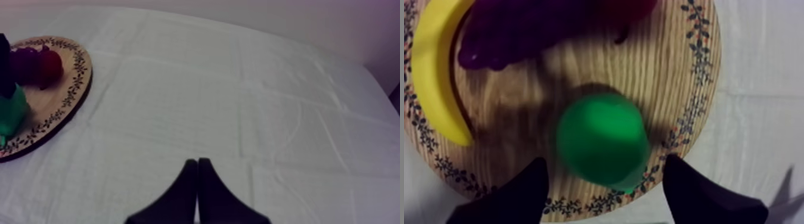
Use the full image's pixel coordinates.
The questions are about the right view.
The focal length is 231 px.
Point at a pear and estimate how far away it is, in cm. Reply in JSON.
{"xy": [601, 138], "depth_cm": 14.3}
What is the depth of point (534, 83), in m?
0.192
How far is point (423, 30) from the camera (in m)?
0.133
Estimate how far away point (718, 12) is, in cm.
19.7
